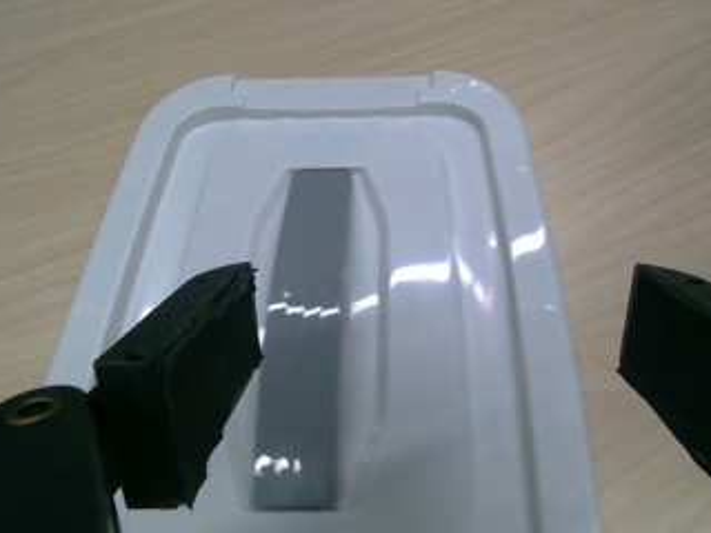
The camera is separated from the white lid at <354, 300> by 17.7 cm.
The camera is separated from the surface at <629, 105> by 22.2 cm.
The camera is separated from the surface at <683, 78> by 22.8 cm.
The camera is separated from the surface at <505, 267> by 17.6 cm.
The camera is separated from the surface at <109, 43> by 27.1 cm.
